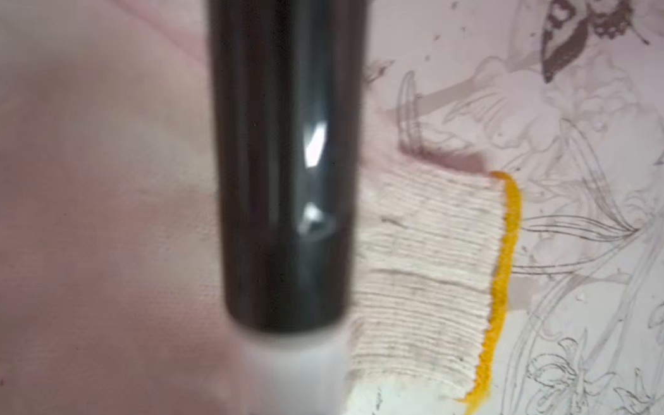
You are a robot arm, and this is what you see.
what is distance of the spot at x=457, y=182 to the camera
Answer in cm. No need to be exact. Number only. 13
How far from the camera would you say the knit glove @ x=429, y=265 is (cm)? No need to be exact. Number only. 13
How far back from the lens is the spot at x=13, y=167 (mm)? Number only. 80
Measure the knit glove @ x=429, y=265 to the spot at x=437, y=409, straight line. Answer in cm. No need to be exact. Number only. 5
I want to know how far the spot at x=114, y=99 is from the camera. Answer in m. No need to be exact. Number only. 0.09
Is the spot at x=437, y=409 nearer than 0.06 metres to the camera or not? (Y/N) N
